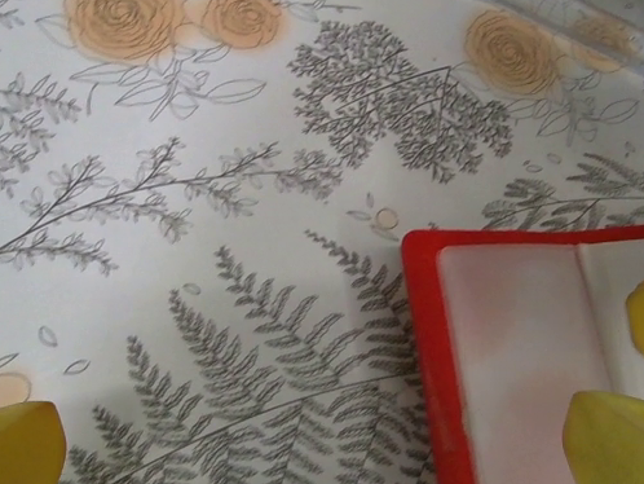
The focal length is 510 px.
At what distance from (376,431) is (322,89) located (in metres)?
0.12

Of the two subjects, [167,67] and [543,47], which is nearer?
[167,67]

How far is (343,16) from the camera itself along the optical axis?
0.19 m

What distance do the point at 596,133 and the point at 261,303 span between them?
146 mm

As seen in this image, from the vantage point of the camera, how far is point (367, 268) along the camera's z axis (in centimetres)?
16.6

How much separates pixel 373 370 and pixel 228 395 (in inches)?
1.77

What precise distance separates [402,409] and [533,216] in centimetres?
8.4

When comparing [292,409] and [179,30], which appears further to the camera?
[179,30]

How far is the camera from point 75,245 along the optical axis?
0.491 feet

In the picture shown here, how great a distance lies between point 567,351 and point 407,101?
0.330ft

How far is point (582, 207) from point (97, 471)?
0.600ft

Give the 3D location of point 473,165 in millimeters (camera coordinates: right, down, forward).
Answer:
(55, -28, 184)

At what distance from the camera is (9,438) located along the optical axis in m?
0.08

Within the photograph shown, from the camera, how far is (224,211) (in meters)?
0.16

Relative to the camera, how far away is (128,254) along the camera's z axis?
0.15 m

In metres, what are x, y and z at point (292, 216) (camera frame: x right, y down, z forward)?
(-0.010, -0.008, 0.166)

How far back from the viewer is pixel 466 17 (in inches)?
7.90

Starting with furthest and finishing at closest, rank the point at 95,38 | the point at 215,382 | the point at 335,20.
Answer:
1. the point at 335,20
2. the point at 95,38
3. the point at 215,382

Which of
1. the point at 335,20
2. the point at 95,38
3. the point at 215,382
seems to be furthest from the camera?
the point at 335,20

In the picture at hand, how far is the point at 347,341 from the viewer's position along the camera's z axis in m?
0.16

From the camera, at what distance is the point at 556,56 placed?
0.20 m

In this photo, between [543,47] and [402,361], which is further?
[543,47]

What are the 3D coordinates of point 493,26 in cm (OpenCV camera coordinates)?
(6.8, -8.6, 20.2)
